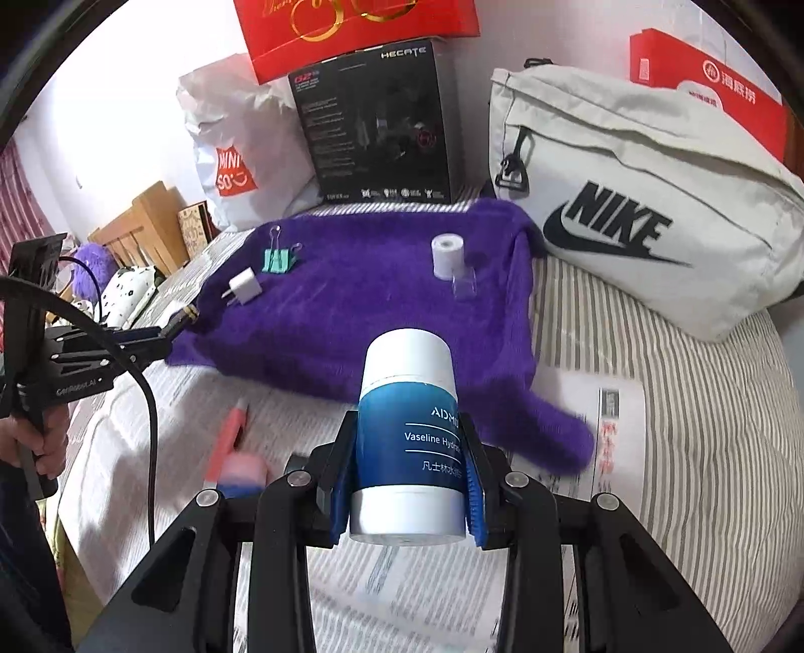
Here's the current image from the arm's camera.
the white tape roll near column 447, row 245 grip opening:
2.8 centimetres
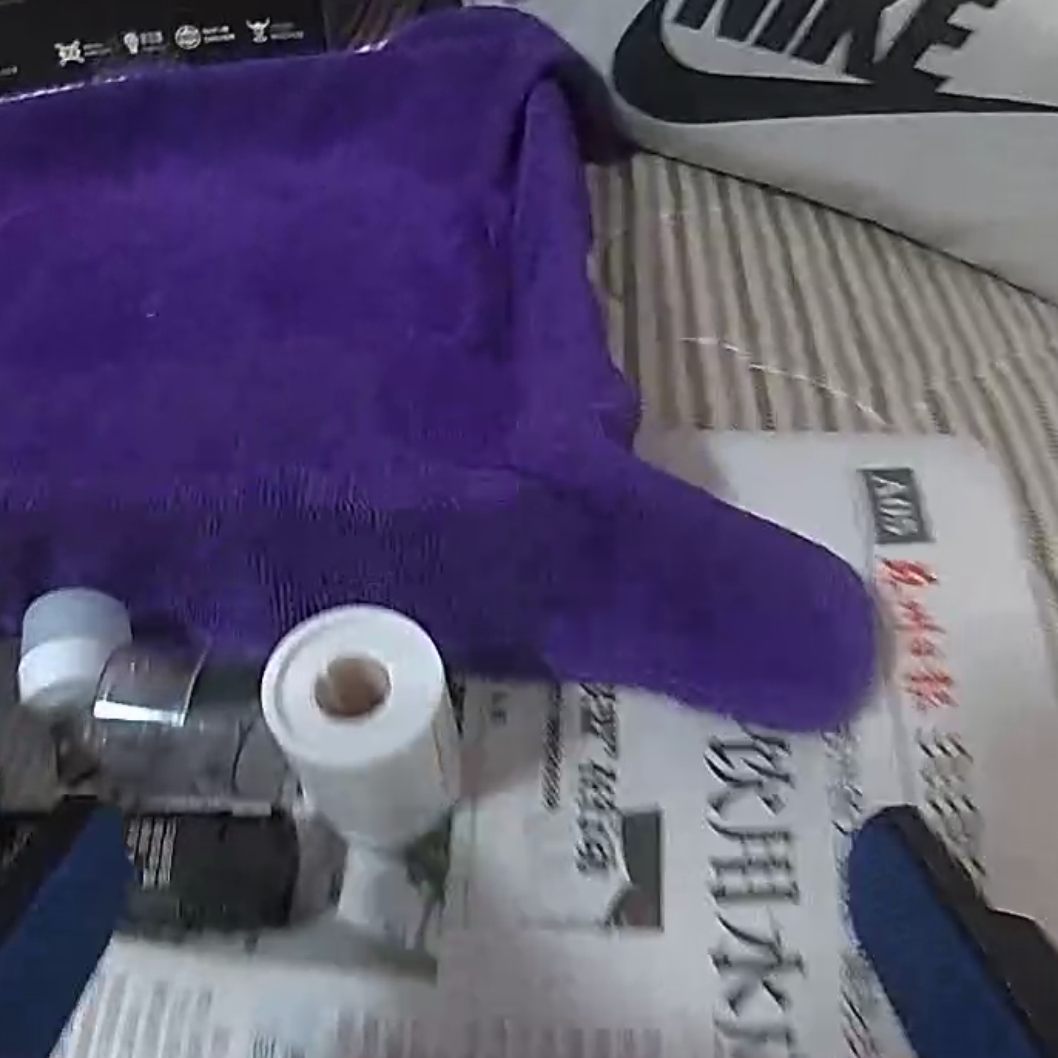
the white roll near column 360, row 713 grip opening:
2.7 centimetres
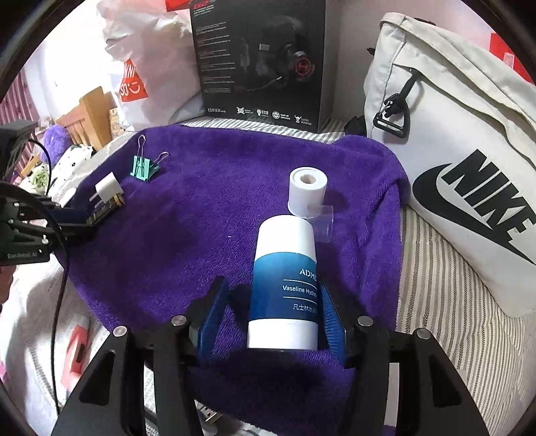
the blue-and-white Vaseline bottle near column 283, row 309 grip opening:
3.3 centimetres
